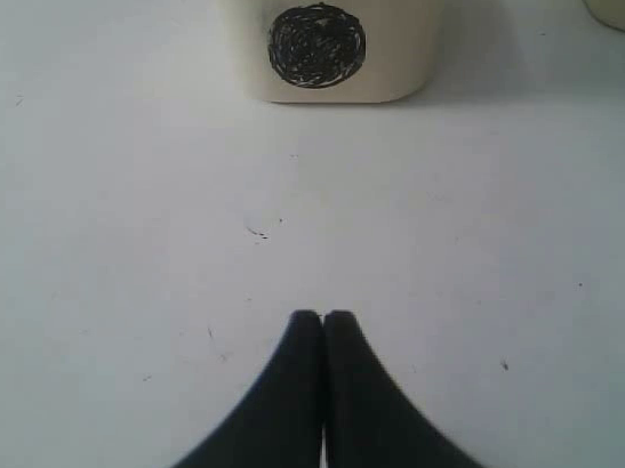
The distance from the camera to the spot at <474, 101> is 41.6 centimetres.
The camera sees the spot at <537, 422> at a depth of 24.5 centimetres.
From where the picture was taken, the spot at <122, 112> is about 43.2 centimetres away.
